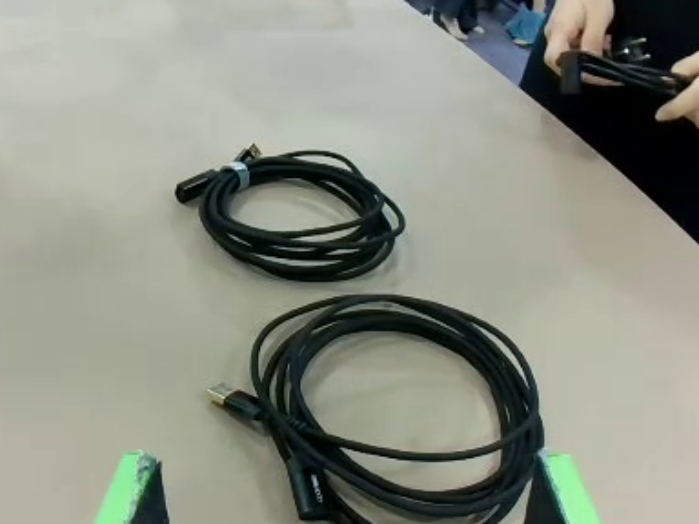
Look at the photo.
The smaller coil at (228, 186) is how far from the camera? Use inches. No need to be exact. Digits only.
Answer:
18
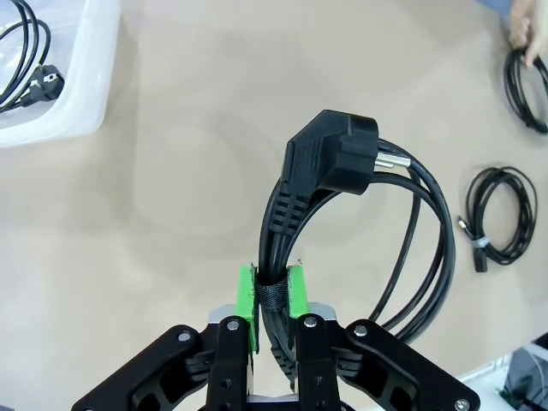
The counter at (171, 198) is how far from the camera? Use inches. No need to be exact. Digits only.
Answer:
12
